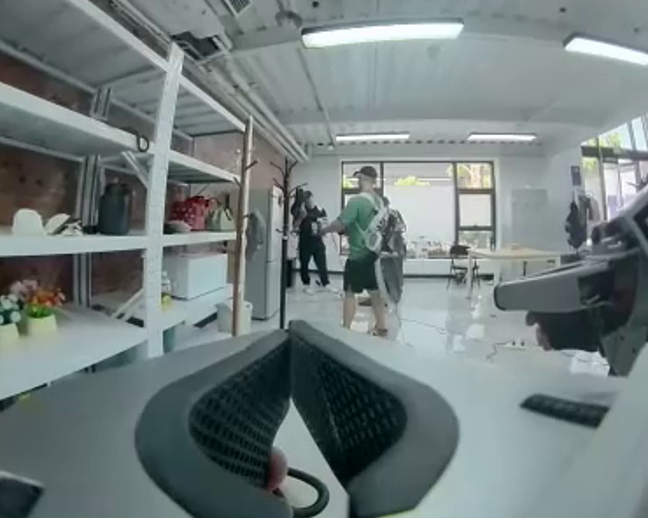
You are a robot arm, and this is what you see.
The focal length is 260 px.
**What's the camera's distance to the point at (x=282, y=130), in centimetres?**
346.1 cm

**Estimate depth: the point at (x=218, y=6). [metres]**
1.188 m

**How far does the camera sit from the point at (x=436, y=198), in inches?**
222.8 in

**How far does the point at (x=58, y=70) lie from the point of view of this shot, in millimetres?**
708 mm

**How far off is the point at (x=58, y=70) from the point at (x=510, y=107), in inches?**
203.7 in

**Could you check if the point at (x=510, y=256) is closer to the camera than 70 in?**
no

